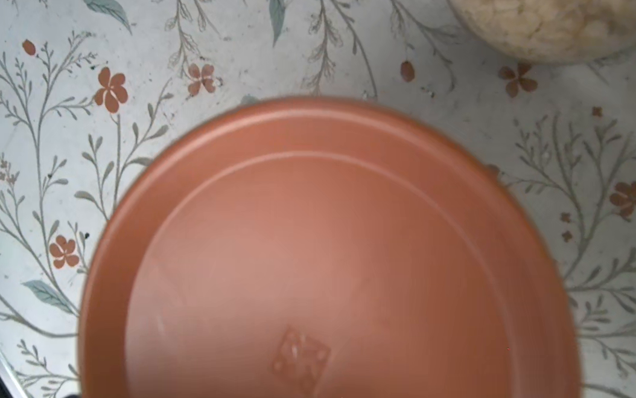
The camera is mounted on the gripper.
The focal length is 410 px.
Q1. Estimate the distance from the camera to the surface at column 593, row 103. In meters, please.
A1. 0.158 m.

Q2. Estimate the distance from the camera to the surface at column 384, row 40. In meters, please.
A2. 0.167 m.

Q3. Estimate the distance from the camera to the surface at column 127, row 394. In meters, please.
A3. 0.072 m.

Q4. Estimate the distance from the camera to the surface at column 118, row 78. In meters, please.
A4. 0.183 m.

